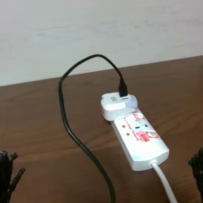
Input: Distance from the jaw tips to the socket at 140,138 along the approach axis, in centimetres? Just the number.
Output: 18.3
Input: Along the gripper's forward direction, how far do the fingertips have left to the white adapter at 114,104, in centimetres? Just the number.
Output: 24.3
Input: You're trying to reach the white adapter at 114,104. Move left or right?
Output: right
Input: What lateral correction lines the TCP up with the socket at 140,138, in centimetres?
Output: 6.9 to the right
